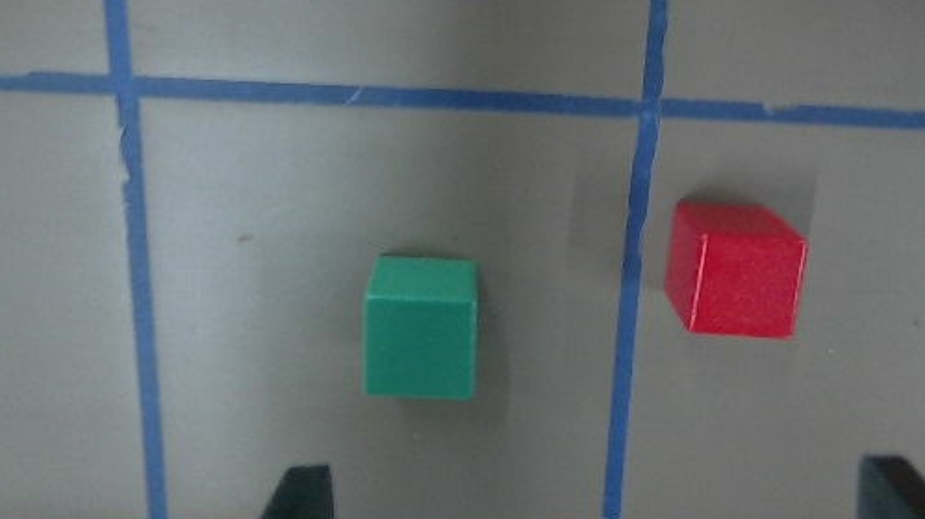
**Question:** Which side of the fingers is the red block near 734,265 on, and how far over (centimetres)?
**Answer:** Close to 8.8 centimetres right.

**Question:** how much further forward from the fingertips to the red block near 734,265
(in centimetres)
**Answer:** 25.4 centimetres in the pointing direction.

